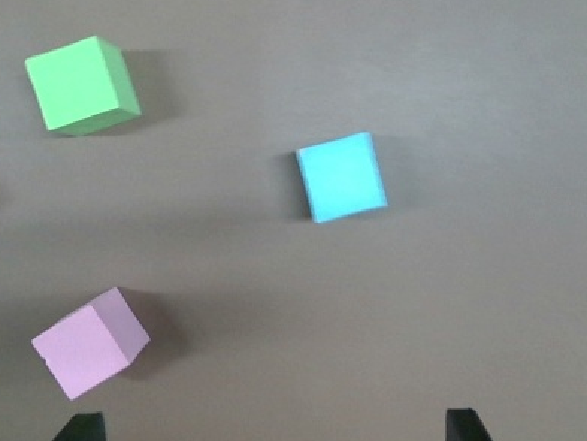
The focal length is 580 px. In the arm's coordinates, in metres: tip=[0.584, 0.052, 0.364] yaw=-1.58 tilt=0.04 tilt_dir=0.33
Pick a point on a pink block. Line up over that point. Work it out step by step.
Pink block: pixel (97, 340)
Going straight down, the gripper lands at: (305, 240)
Gap right in the picture: about -0.169 m
Gap up in the picture: about -0.070 m
Picture right, in the arm's axes = (cos(yaw), sin(yaw)) = (cos(-1.58), sin(-1.58)) = (-0.009, -1.000)
Picture up, in the arm's axes = (-sin(yaw), cos(yaw)) = (1.000, -0.009)
Move = gap right * picture right + gap up * picture up = -0.169 * (-0.009, -1.000) + (-0.070) * (1.000, -0.009) = (-0.068, 0.170) m
Target = tip + move = (0.584, 0.052) + (-0.068, 0.170) = (0.516, 0.222) m
Length of the move = sqrt((-0.068)^2 + 0.170^2) = 0.183 m
Already lined up (within 0.02 m)? 0.183 >= 0.02, so no
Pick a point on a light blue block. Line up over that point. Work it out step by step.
Light blue block: pixel (339, 168)
Going straight down, the gripper lands at: (305, 240)
Gap right in the picture: about 0.029 m
Gap up in the picture: about 0.065 m
Picture right, in the arm's axes = (cos(yaw), sin(yaw)) = (cos(-1.58), sin(-1.58)) = (-0.009, -1.000)
Picture up, in the arm's axes = (-sin(yaw), cos(yaw)) = (1.000, -0.009)
Move = gap right * picture right + gap up * picture up = 0.029 * (-0.009, -1.000) + 0.065 * (1.000, -0.009) = (0.065, -0.030) m
Target = tip + move = (0.584, 0.052) + (0.065, -0.030) = (0.649, 0.022) m
Length of the move = sqrt(0.065^2 + (-0.030)^2) = 0.072 m
Already lined up (within 0.02 m)? 0.072 >= 0.02, so no
